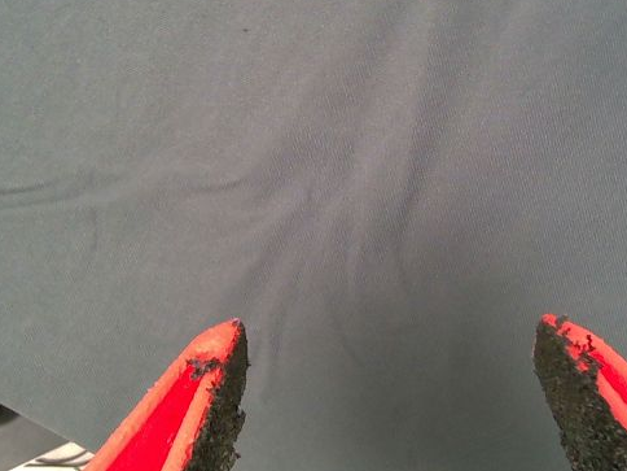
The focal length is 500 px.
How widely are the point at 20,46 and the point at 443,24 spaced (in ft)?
0.53

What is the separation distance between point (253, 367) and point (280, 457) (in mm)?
44

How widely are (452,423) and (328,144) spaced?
5.23 inches

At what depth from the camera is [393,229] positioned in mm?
202

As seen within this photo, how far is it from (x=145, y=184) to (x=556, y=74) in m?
0.17

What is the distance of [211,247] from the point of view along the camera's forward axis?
0.675ft

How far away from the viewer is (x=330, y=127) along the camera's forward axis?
0.638 feet

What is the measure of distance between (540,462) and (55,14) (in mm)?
273

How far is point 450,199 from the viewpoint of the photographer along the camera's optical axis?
0.20m

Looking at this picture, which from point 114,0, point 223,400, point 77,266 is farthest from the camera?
point 77,266

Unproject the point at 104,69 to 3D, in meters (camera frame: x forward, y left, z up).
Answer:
(0.192, 0.079, 0.063)

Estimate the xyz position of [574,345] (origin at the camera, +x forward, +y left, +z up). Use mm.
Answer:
(81, -44, -18)

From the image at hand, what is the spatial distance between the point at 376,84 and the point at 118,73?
0.10 m

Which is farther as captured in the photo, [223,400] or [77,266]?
[77,266]

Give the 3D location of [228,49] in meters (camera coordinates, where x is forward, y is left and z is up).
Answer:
(0.189, 0.032, 0.070)

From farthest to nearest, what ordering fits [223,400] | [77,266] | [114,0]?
1. [77,266]
2. [114,0]
3. [223,400]

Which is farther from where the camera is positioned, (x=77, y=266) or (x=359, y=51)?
(x=77, y=266)

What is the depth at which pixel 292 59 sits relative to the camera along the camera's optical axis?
18.9 cm

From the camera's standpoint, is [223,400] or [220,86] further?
[220,86]

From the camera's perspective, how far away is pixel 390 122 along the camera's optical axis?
0.634 feet

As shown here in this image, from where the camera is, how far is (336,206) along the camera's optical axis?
20.1cm

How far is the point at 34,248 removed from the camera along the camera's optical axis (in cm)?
20.8

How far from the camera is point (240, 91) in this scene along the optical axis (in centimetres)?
19.3
